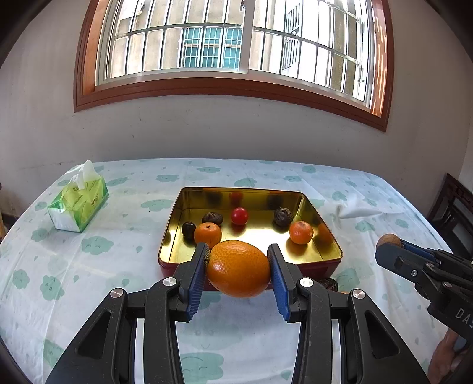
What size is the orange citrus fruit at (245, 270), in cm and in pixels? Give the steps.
Real size ~ 3.7 cm
Endpoints: (208, 261), (270, 277)
Size in pixels = sqrt((270 - 208)**2 + (277 - 261)**2) = 64 px
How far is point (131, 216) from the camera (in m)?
0.31
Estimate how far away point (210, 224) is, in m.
0.27
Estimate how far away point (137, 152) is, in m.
0.65
